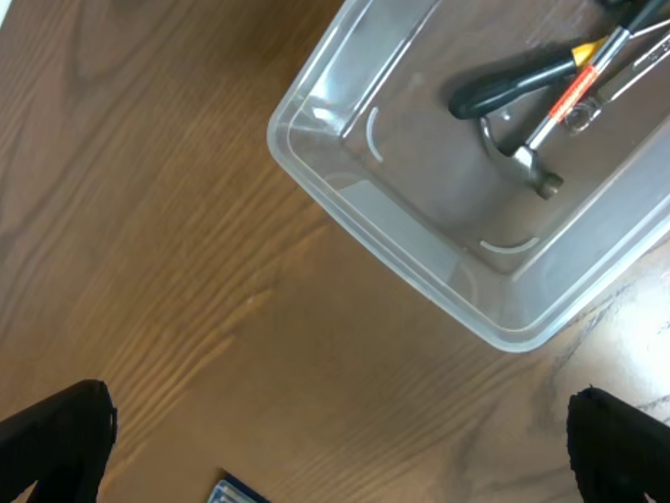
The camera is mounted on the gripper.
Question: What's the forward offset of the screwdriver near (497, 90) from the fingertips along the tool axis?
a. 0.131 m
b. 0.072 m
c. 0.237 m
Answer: c

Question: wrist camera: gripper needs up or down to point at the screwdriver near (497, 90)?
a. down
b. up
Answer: b

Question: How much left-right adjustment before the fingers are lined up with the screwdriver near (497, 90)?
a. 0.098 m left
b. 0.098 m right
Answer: b

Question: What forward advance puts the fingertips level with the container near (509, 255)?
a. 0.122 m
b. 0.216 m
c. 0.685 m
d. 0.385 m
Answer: b

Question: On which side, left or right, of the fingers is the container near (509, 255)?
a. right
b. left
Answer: a

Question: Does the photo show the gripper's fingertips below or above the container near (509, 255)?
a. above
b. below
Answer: b

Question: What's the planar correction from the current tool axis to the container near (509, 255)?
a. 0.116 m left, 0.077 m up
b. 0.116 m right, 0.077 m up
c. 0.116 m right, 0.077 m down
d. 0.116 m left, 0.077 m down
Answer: c

